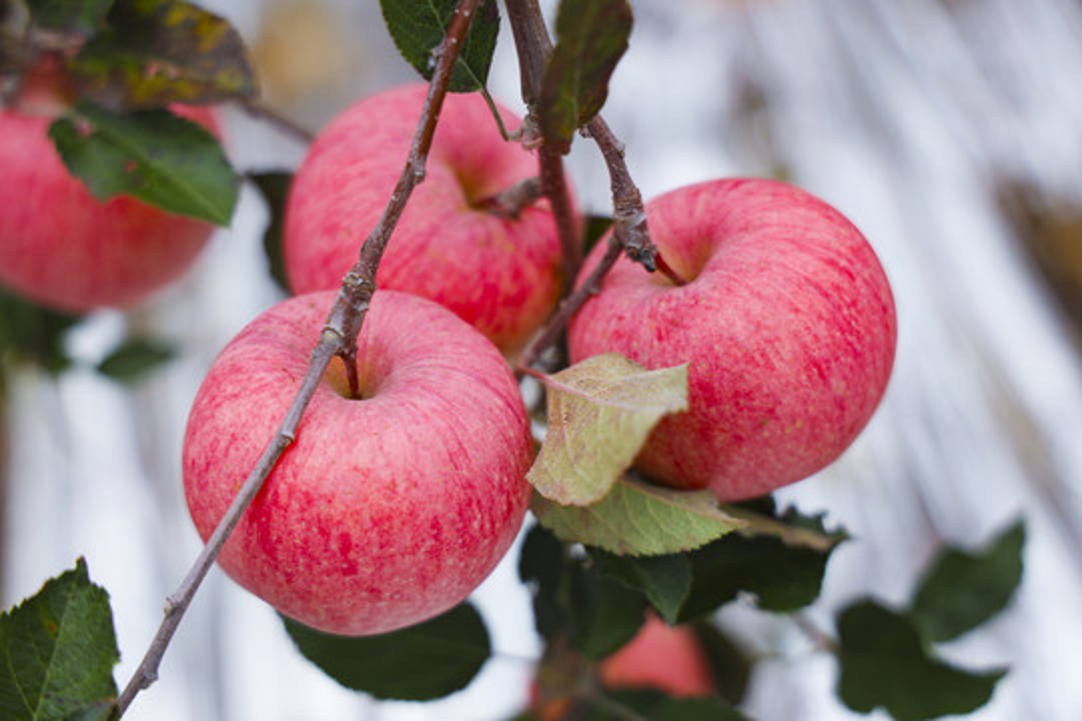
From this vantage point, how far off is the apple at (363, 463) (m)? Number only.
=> 0.352
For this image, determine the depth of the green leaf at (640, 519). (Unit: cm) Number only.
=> 38.7
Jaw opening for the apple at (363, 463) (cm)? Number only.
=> 7.9
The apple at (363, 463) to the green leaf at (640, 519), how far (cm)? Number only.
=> 7.5
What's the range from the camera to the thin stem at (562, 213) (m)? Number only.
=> 0.415
